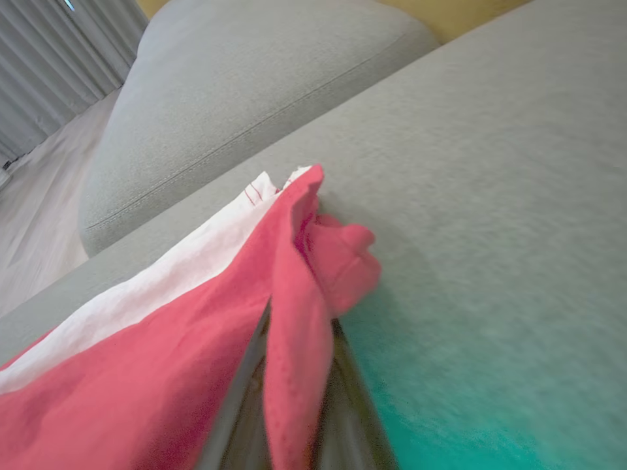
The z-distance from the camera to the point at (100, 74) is 280.1 cm.
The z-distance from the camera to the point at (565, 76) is 18.4 cm.
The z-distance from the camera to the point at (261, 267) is 12.6 cm.
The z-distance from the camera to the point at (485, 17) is 37.8 cm.
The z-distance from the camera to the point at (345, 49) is 40.1 cm.
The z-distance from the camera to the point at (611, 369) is 8.7 cm.
